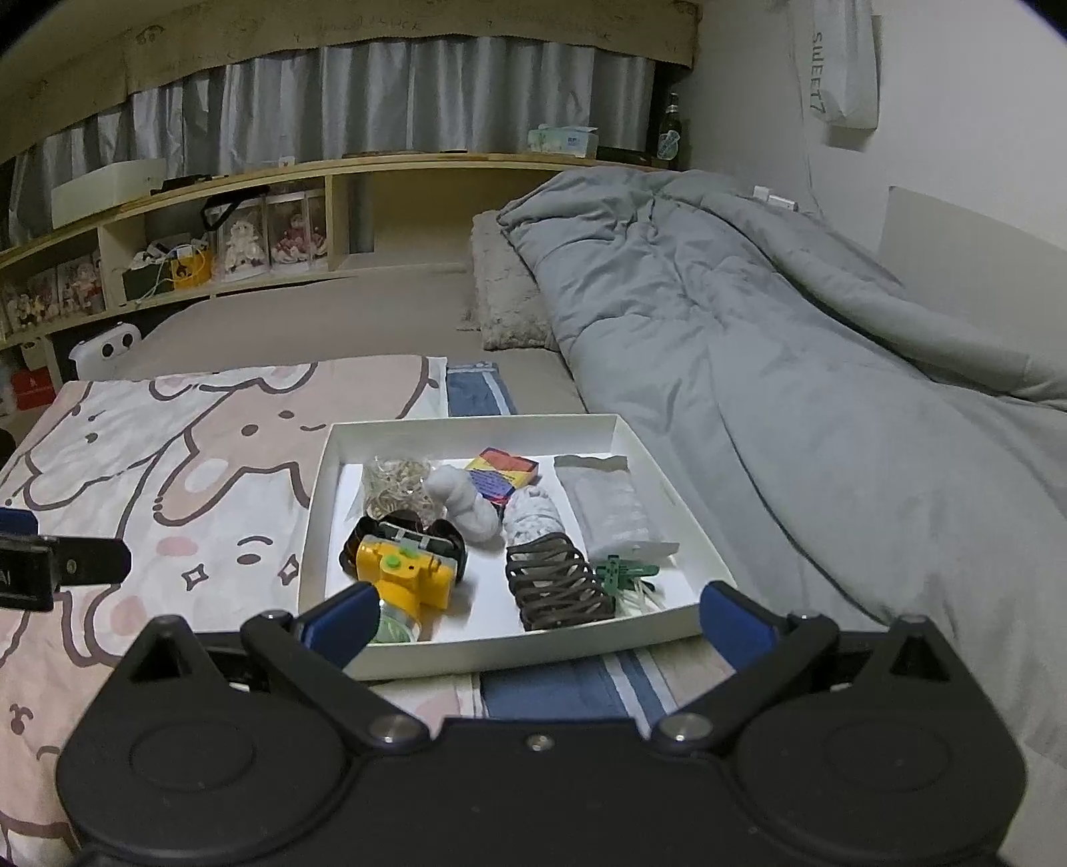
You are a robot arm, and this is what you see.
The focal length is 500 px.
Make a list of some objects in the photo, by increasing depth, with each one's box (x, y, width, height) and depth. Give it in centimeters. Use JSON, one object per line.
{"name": "yellow toy camera", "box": [340, 512, 126, 131], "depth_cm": 32.6}
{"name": "gray comforter", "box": [499, 169, 568, 695], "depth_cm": 32.6}
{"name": "dark brown coiled object", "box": [505, 533, 110, 98], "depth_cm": 34.0}
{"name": "white tray", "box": [299, 415, 435, 265], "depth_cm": 35.2}
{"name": "green plastic clip", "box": [593, 556, 67, 40], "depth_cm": 38.2}
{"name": "white plush toy", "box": [423, 465, 77, 78], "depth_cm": 40.4}
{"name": "clear plastic bag", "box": [359, 457, 83, 68], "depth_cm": 42.7}
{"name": "clear plastic bag", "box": [554, 456, 125, 108], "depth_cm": 44.3}
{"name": "red and yellow packet", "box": [466, 448, 72, 59], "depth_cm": 47.5}
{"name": "fluffy beige pillow", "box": [471, 211, 87, 140], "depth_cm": 83.8}
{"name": "white plush toy", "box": [225, 219, 42, 54], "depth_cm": 105.2}
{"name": "tissue box", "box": [527, 125, 72, 32], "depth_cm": 109.1}

